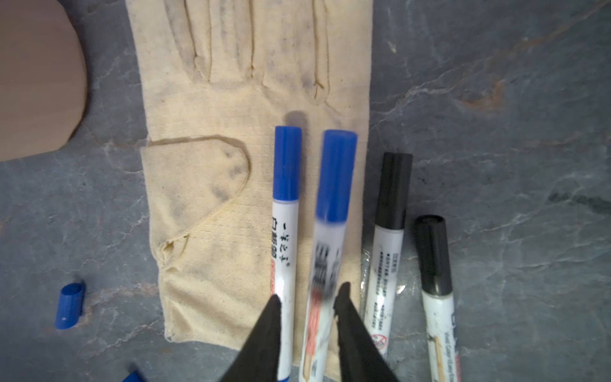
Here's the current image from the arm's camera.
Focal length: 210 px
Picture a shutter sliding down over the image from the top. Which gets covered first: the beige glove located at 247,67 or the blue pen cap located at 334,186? The beige glove.
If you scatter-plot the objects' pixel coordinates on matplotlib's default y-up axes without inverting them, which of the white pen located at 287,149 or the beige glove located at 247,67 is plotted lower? The beige glove.
